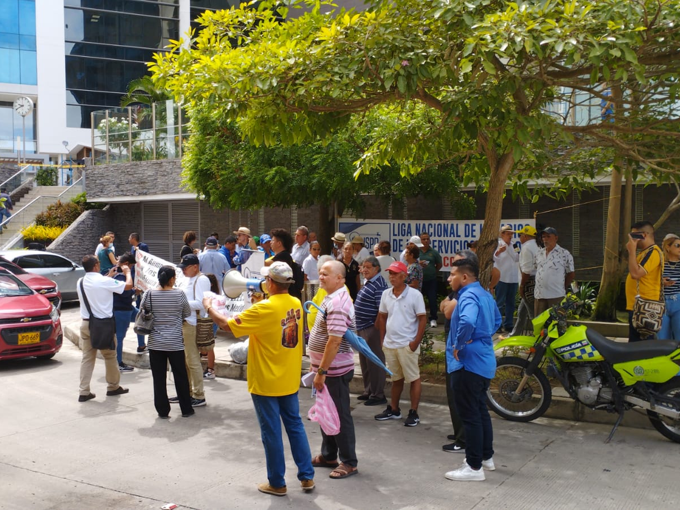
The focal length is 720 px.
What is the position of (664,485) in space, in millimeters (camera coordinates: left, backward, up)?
(-2548, -5808, -1810)

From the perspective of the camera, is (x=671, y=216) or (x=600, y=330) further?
(x=671, y=216)

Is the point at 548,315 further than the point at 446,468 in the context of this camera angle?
Yes

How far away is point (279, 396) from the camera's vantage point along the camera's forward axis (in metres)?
5.45

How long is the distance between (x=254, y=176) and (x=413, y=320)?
8.48 meters

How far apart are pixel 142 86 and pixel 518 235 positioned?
25.8 meters

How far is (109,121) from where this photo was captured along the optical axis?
80.4 ft

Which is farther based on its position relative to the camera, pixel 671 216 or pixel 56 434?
pixel 671 216

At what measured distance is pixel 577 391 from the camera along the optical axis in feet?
23.9

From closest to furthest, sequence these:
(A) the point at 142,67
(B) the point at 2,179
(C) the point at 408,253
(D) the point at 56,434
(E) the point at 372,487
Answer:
(E) the point at 372,487 < (D) the point at 56,434 < (C) the point at 408,253 < (B) the point at 2,179 < (A) the point at 142,67

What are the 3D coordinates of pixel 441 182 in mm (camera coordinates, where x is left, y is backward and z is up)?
(-2059, -14787, 1479)

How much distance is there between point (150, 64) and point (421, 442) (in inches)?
210

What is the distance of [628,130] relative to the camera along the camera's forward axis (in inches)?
354

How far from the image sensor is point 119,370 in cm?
1045

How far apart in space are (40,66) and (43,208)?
79.6ft

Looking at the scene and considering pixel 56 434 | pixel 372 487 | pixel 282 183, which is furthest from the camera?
pixel 282 183

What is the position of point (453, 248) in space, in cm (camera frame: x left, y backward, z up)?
(-203, -1301, 11)

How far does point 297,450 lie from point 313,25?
5.44 meters

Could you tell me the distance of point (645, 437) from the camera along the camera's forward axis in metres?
7.15

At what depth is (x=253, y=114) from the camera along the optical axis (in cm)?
869

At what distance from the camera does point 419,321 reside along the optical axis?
7561mm

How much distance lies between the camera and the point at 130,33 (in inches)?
1941

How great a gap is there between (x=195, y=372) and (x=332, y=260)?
9.74ft
